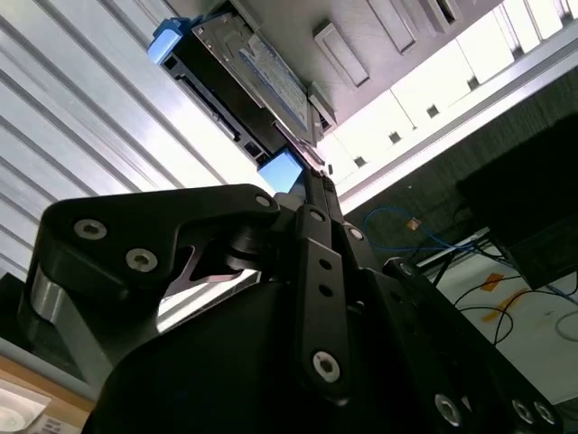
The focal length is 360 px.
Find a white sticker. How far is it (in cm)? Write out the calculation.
Location: (272, 77)
Edge pixels: (248, 41), (306, 113)
Size in pixels = √((306 − 248)² + (113 − 41)²) = 92 px
Real size ≈ 5.8 cm
Distance from the camera = focal length × real size ÷ size in pixels = 360 × 5.8 ÷ 92 = 22.7 cm
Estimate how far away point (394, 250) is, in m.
1.420
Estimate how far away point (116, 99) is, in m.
0.323
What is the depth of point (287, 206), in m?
0.133
